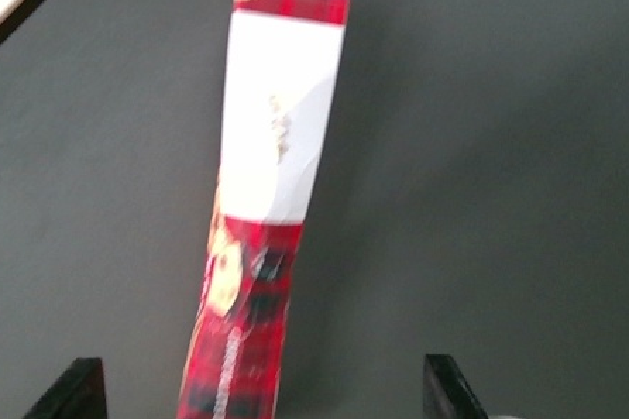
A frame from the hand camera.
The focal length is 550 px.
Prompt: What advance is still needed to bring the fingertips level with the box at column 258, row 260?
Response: 3.3 centimeters ahead.

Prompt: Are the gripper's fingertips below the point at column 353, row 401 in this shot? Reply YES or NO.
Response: NO.

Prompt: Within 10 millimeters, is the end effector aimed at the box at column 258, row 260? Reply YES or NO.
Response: NO

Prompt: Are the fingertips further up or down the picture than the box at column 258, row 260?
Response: In the picture, the fingertips appear further down.

